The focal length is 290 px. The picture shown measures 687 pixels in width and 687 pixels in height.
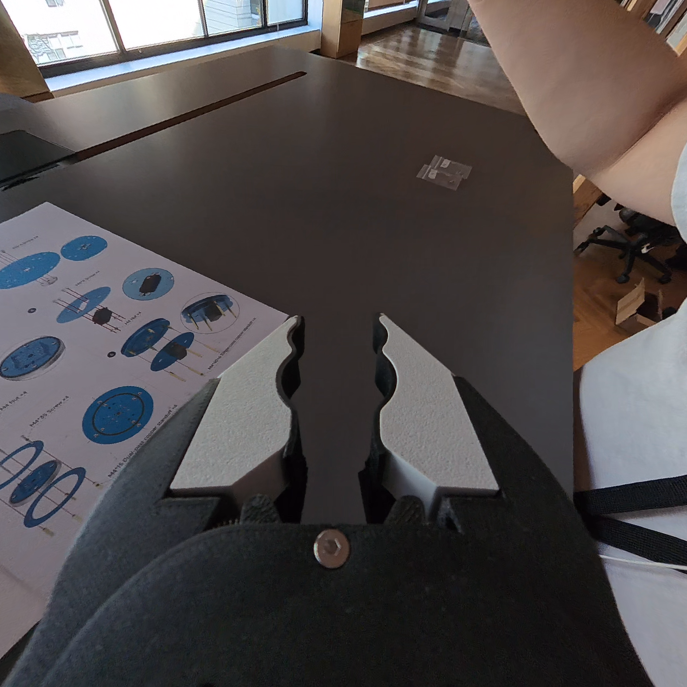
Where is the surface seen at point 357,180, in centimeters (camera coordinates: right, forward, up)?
(1.9, 40.7, 22.7)

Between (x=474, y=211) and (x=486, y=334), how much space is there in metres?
0.215

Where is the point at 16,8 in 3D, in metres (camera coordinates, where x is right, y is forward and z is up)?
(-2.509, 2.222, 2.575)

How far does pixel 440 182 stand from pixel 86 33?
4.161 metres

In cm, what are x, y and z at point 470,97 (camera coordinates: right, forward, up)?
(185.8, 432.8, 362.3)

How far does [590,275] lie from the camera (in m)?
2.344

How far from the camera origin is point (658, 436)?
178 millimetres

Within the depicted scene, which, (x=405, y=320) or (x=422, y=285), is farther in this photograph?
(x=422, y=285)

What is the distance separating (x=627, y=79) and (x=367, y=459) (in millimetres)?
368

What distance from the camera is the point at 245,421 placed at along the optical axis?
0.078 metres

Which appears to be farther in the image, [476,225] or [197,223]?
[476,225]

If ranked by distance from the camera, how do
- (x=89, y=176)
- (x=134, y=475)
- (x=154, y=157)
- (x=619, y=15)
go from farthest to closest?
(x=154, y=157)
(x=89, y=176)
(x=619, y=15)
(x=134, y=475)

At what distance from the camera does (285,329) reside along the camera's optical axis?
4.72 inches

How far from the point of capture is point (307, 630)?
0.042 m

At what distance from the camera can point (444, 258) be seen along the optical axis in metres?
0.333

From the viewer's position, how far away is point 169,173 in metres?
0.359

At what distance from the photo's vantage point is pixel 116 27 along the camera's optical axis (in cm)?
274.1

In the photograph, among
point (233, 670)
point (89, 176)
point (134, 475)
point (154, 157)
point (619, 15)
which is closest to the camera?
point (233, 670)

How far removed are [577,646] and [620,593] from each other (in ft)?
0.653

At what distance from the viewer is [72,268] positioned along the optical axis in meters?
0.254

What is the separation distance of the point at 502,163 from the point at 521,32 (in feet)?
0.964

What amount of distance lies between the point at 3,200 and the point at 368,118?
1.764 feet

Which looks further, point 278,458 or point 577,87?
point 577,87
